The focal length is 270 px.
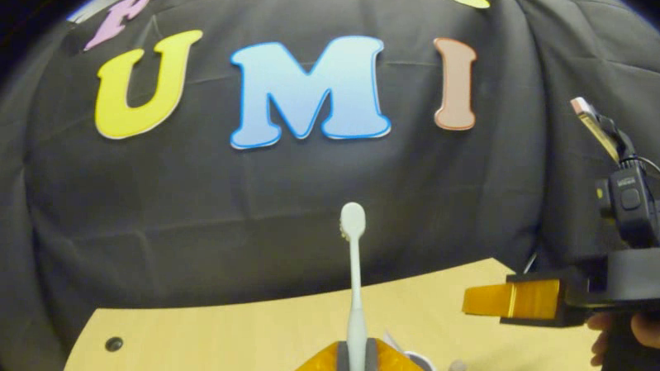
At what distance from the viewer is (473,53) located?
2.309 feet

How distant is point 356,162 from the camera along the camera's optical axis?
740 millimetres

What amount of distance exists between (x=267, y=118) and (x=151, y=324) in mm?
677

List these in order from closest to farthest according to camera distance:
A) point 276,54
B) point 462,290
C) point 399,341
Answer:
point 399,341
point 462,290
point 276,54

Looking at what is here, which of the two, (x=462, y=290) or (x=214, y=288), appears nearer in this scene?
(x=462, y=290)

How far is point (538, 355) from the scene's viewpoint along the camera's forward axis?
27.7 centimetres

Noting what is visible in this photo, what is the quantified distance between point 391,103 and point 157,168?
713 millimetres

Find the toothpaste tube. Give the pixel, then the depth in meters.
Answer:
(393, 339), 0.416 meters

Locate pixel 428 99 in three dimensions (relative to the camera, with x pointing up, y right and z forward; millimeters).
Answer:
(310, 287, 724)

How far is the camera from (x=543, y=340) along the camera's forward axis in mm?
315

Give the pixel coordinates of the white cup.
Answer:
(428,365)

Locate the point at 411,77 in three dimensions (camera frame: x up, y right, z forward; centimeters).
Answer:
(38.6, 23.4, 71.2)

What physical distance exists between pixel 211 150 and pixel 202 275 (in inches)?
17.09

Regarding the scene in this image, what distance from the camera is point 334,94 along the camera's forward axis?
2.313 ft

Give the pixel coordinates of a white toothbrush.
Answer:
(353, 275)

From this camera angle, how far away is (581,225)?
1.886 ft

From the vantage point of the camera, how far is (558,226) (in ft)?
2.250

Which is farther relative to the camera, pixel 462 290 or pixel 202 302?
pixel 202 302

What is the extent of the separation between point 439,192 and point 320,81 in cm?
52.4

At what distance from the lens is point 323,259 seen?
769mm
